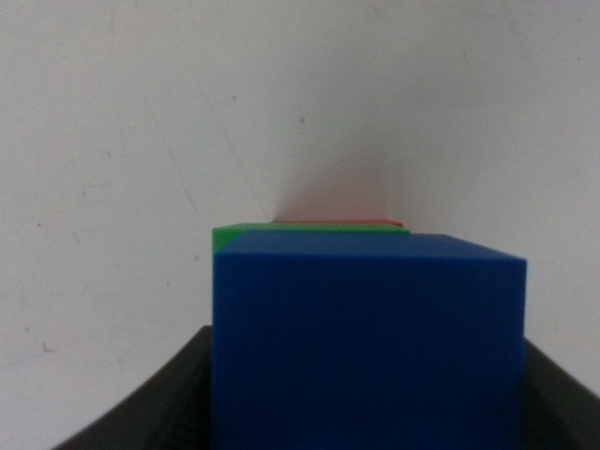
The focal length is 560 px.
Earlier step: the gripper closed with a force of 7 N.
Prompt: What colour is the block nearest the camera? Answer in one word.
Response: Blue

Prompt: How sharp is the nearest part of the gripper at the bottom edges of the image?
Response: Blurry and out of focus

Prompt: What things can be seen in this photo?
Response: Coloured blocks, dark gripper fingers, pale surface

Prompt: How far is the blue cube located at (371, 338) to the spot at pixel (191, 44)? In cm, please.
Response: 17.8

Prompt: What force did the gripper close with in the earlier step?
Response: 7 N

